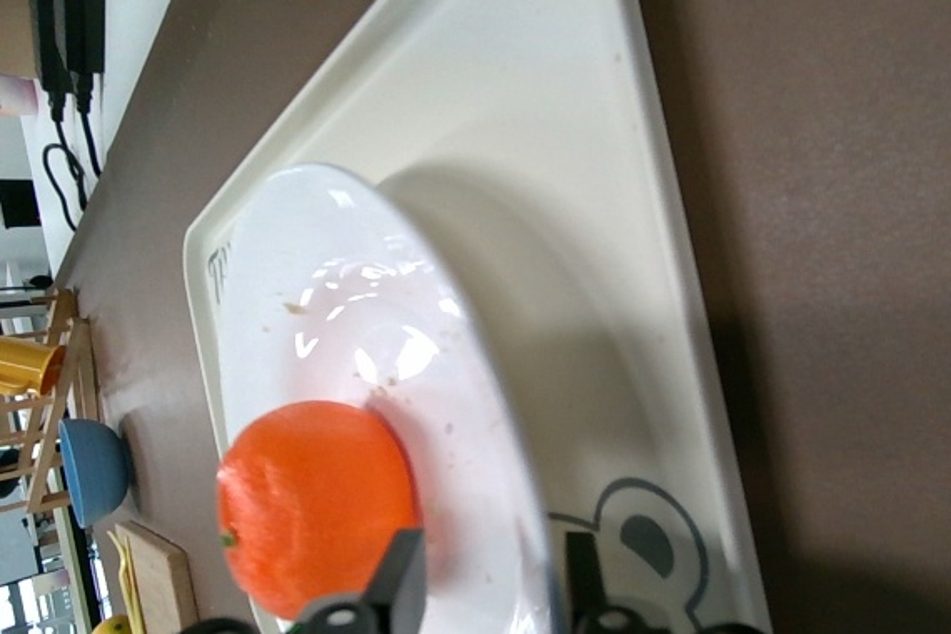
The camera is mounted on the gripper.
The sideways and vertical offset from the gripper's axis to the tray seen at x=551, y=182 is 1.5 centimeters to the right and 9.9 centimeters up.
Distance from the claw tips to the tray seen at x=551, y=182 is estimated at 10.2 centimeters.
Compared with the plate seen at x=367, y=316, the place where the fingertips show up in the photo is lower.
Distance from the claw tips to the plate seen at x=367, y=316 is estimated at 11.2 centimeters.
